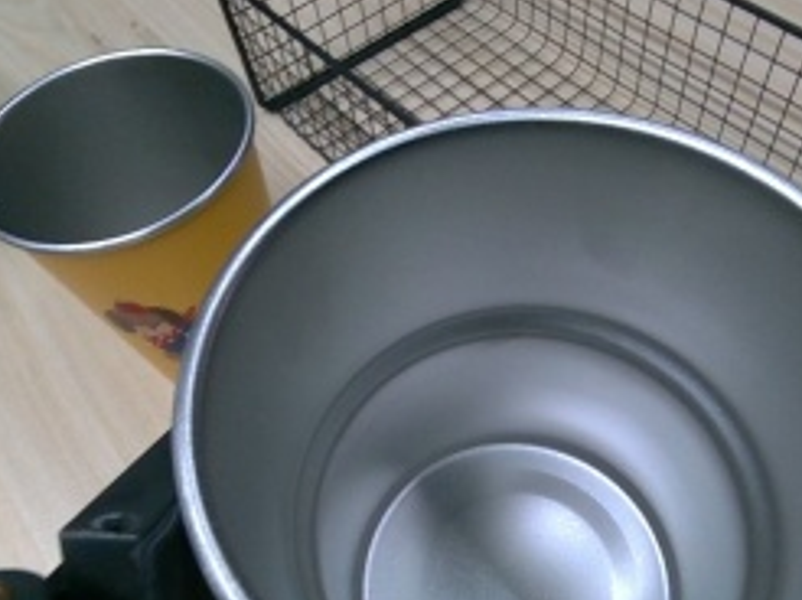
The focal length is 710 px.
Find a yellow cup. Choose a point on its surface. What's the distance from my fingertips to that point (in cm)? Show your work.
Where the fingertips would meet: pixel (521, 422), depth ≈ 11.2 cm
Yellow cup: pixel (112, 184), depth ≈ 25.3 cm
Ahead = object depth - fingertip depth = 25.3 - 11.2 = 14.1 cm
Right of the fingertips ≈ -13.6 cm
Down from the fingertips ≈ -7.7 cm
Straight-line distance = sqrt(ahead^2 + right^2 + down^2) = sqrt(14.1^2 + (-13.6)^2 + (-7.7)^2) = 21.0 cm
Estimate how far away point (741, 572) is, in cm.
8.9
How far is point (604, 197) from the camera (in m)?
0.082
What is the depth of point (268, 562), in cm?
7.1
